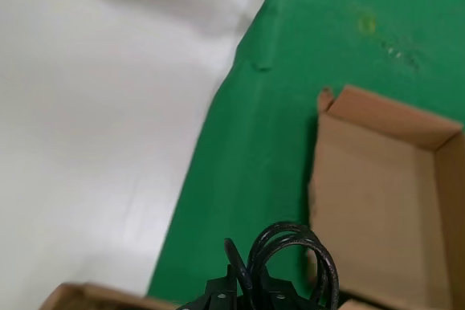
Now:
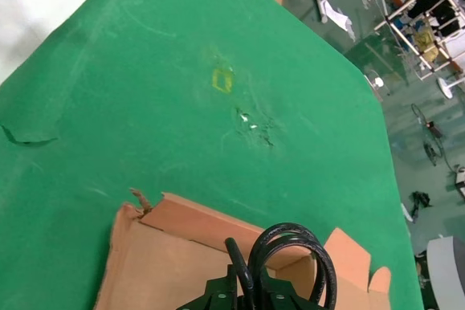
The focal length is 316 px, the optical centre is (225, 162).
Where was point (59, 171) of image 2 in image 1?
[276, 87]
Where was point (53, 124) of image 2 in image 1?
[271, 59]
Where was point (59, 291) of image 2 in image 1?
[290, 146]
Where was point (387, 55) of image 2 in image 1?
out of view
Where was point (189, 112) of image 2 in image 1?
[346, 49]
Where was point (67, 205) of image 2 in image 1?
[284, 104]
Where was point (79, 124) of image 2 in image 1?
[280, 62]
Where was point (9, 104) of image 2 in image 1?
[249, 52]
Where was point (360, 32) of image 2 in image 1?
out of view
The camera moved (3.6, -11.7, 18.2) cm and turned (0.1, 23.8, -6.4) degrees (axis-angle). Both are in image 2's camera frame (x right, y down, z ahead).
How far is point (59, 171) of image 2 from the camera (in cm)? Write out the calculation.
Same point in image 1: (276, 87)
Lens distortion: small
Without the rotation = (276, 87) rotated by (-0.1, -23.8, 6.4) degrees = (151, 85)
Disparity in x = 151 - 59 = 92 px
Pixels from centre = 151 - 225 = -74 px
Depth = (focal length * move right - pixels from centre * move ahead) / disparity = (316 * 3.6 - (-74) * 18.2) / 92 = (1137.6 - (-1346.8)) / 92 = 2484.4 / 92 = 27.0 cm
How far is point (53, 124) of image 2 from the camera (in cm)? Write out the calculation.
Same point in image 1: (271, 59)
Lens distortion: small
Without the rotation = (271, 59) rotated by (-0.1, -23.8, 6.4) degrees = (149, 56)
Disparity in x = 149 - 53 = 96 px
Pixels from centre = 149 - 225 = -76 px
Depth = (focal length * move right - pixels from centre * move ahead) / disparity = (316 * 3.6 - (-76) * 18.2) / 96 = (1137.6 - (-1383.2)) / 96 = 2520.8 / 96 = 26.3 cm
